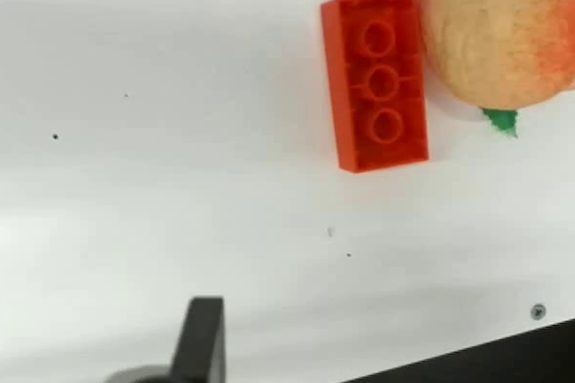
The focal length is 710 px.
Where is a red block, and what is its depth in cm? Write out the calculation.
Location: (380, 80)
Opposite edges: (329, 87), (422, 76)
Apparent size = √((422 − 329)² + (87 − 76)²) = 94 px
Real size ≈ 3.6 cm
Depth = focal length × real size / apparent size = 710 × 3.6 / 94 = 27.2 cm
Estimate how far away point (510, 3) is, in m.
0.233
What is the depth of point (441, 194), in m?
0.315
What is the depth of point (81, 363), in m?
0.290
